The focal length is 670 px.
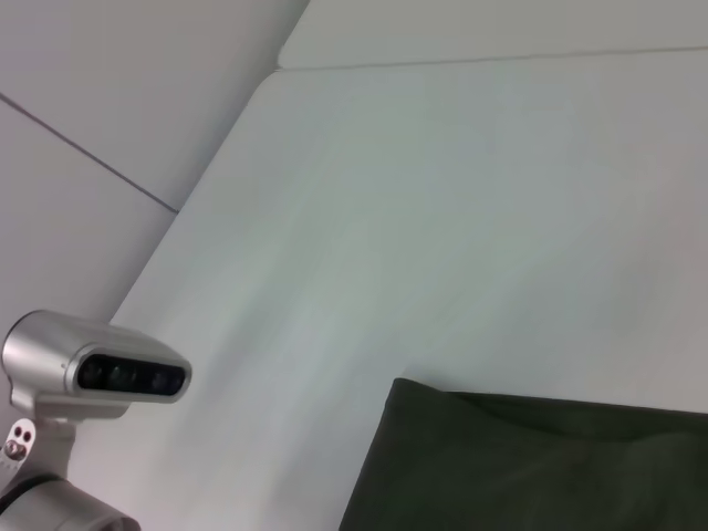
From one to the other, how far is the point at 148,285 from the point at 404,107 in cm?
34.0

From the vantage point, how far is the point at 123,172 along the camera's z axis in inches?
28.41

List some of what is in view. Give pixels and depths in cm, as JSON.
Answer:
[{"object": "shirt", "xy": [532, 465], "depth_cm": 33.5}]

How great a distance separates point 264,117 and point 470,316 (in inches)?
15.99

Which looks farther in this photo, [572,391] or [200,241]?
[200,241]

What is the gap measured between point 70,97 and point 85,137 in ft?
0.14

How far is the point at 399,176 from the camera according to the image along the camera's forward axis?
20.49 inches

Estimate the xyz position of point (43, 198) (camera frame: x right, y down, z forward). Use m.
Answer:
(-0.319, -0.070, 0.681)

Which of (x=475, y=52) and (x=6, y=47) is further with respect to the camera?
(x=6, y=47)

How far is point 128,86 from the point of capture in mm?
705

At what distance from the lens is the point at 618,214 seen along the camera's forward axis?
373mm

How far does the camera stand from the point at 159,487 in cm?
53.5

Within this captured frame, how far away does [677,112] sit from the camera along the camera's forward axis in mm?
380

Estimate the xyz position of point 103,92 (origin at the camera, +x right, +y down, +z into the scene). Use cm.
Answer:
(-26.3, -18.0, 69.1)

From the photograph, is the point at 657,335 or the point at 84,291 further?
the point at 84,291

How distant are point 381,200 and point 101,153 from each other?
0.35 metres

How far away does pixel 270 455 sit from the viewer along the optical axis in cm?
46.9

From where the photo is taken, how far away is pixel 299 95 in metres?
0.69
